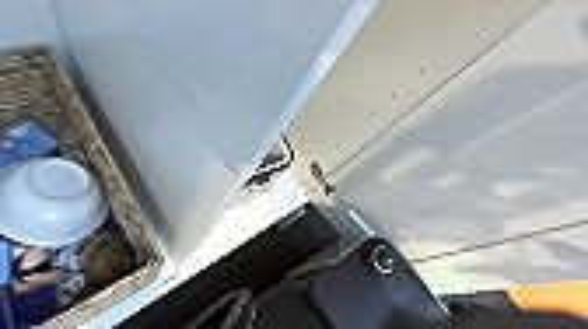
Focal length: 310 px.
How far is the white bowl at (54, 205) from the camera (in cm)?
55.4
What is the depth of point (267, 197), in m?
0.852
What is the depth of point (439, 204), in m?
0.627
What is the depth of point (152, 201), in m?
0.592
